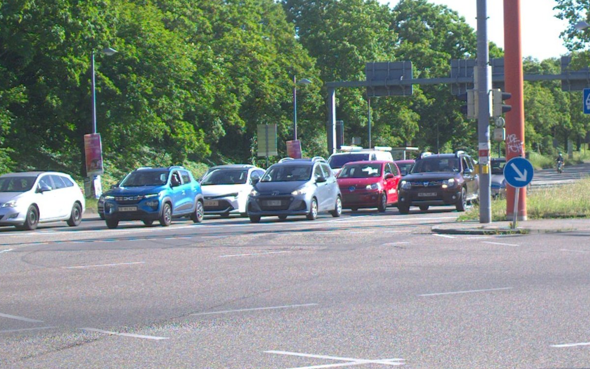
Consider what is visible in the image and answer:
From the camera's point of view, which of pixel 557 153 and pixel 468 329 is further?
pixel 557 153

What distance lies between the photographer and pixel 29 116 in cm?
6747

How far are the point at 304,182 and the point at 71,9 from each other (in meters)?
20.8

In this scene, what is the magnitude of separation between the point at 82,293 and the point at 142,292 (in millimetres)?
661

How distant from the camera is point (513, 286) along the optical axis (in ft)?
61.5

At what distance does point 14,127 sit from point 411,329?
2183 inches

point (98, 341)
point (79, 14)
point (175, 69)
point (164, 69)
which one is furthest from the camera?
point (175, 69)

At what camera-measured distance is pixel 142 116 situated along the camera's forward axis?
225 feet

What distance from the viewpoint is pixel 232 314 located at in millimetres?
15671

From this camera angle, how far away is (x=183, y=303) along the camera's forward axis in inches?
665

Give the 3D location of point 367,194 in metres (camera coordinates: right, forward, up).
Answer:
(2.05, 47.38, -0.28)

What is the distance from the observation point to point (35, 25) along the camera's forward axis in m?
67.5

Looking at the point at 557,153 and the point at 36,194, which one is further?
the point at 36,194

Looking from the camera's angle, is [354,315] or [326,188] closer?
[354,315]

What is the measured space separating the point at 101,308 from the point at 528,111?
22046 mm

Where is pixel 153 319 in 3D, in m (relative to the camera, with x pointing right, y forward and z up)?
(-1.29, 15.28, -1.22)

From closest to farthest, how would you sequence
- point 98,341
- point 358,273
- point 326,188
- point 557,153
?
point 98,341, point 358,273, point 557,153, point 326,188

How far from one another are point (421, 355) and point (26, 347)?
308 centimetres

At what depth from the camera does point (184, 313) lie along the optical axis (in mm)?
15728

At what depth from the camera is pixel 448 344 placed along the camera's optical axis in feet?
42.8

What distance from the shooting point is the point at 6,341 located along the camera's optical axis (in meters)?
13.6

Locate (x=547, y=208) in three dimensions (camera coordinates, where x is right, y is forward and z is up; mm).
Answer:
(5780, 38286, -550)

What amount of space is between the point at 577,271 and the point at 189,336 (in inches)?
337
